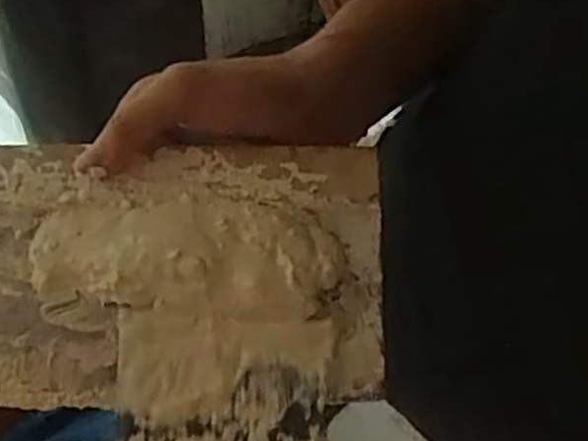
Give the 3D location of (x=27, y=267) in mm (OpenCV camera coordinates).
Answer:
(-120, 21, 331)

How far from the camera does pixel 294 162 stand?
0.339 meters

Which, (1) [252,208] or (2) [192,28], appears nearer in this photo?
(1) [252,208]

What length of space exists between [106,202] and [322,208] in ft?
0.320

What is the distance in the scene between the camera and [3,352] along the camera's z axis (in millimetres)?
323

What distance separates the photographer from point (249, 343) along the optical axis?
0.324 meters

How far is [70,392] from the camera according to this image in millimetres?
321

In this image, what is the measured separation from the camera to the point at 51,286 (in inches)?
12.93

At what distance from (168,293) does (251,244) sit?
43 mm

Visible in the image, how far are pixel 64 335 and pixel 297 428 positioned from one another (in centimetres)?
11.1

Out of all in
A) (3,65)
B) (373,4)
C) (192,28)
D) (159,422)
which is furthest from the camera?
(192,28)

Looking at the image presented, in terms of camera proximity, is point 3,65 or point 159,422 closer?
point 159,422

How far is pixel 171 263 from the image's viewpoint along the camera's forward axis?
320 mm

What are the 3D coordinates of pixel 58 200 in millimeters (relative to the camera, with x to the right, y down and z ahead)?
(-106, -9, 330)

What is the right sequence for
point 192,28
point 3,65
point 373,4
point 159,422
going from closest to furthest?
point 159,422 < point 373,4 < point 3,65 < point 192,28

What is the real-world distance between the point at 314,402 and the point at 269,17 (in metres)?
1.837

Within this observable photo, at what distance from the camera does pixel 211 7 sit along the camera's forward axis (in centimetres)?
191.5

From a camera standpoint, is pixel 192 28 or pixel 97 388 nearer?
pixel 97 388

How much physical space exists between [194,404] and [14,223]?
0.117 m

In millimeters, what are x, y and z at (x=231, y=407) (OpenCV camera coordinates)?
(-27, 79, 313)

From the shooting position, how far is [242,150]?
341mm

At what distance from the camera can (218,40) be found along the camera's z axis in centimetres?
207.6

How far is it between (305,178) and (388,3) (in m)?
0.101
